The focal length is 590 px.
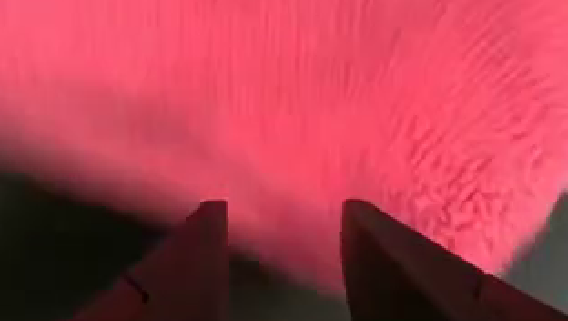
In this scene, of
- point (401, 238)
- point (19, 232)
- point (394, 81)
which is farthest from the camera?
point (394, 81)

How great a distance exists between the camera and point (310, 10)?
153 millimetres

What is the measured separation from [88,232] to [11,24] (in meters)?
0.050

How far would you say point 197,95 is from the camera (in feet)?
0.463

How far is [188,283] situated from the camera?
73 millimetres

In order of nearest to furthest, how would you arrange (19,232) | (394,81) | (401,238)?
(401,238) < (19,232) < (394,81)

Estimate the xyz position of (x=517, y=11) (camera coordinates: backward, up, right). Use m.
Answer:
(-0.171, 0.042, 0.066)

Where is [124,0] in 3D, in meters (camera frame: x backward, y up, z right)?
(-0.134, 0.037, -0.038)

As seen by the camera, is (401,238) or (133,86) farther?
(133,86)

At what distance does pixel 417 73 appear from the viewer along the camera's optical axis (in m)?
0.162

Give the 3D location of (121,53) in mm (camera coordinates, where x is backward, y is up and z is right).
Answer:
(-134, 25, -38)

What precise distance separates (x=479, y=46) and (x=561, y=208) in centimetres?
6.1

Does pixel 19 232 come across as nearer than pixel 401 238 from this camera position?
No

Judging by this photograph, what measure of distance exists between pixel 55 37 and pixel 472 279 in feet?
0.330

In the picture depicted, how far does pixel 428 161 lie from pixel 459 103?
0.063 feet

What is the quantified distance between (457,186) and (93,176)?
0.096 m

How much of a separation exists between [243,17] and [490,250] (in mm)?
93

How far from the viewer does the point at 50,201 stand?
13.3 centimetres

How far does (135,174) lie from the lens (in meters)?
0.135

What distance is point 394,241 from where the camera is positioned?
0.290ft

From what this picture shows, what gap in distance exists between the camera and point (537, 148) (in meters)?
0.174

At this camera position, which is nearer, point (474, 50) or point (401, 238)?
point (401, 238)

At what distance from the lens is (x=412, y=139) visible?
161 mm
